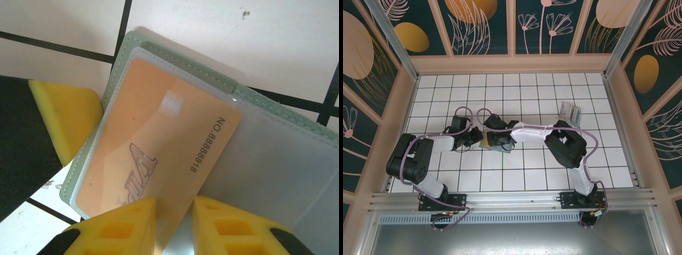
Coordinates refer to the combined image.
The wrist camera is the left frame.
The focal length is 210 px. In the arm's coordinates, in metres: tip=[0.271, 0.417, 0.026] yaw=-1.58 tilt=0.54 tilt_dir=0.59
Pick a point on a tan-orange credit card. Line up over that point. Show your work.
Tan-orange credit card: pixel (159, 144)
Going straight down, the gripper lands at: (174, 207)
Error right in the picture ≈ -0.005 m
Error up in the picture ≈ 0.029 m
Picture right, in the arm's axes = (cos(yaw), sin(yaw)) = (cos(-1.58), sin(-1.58)) = (-0.009, -1.000)
Picture up, in the arm's axes = (-sin(yaw), cos(yaw)) = (1.000, -0.009)
Move = error right · picture right + error up · picture up = -0.005 · (-0.009, -1.000) + 0.029 · (1.000, -0.009) = (0.029, 0.005) m
Target = tip + move = (0.271, 0.417) + (0.029, 0.005) = (0.300, 0.422) m
Length of the move = √(0.029² + 0.005²) = 0.029 m
Lined up before moving (within 0.02 m)? 0.029 ≥ 0.02, so no
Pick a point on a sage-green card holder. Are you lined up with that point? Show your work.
Sage-green card holder: pixel (112, 87)
Going straight down, the gripper lands at: (174, 207)
Error right in the picture ≈ -0.035 m
Error up in the picture ≈ 0.057 m
Picture right, in the arm's axes = (cos(yaw), sin(yaw)) = (cos(-1.58), sin(-1.58)) = (-0.009, -1.000)
Picture up, in the arm's axes = (-sin(yaw), cos(yaw)) = (1.000, -0.009)
Move = error right · picture right + error up · picture up = -0.035 · (-0.009, -1.000) + 0.057 · (1.000, -0.009) = (0.057, 0.034) m
Target = tip + move = (0.271, 0.417) + (0.057, 0.034) = (0.328, 0.451) m
Length of the move = √(0.057² + 0.034²) = 0.066 m
Lined up (within 0.02 m)? 0.066 ≥ 0.02, so no
